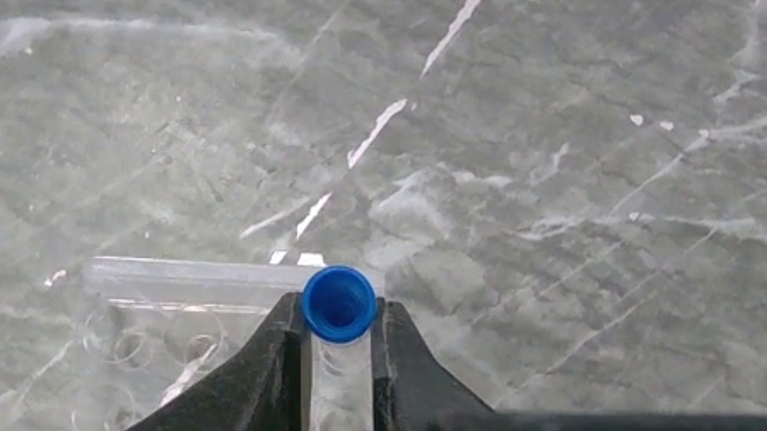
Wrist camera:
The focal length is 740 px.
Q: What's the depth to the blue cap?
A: 0.132 m
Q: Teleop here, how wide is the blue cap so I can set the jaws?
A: 0.013 m
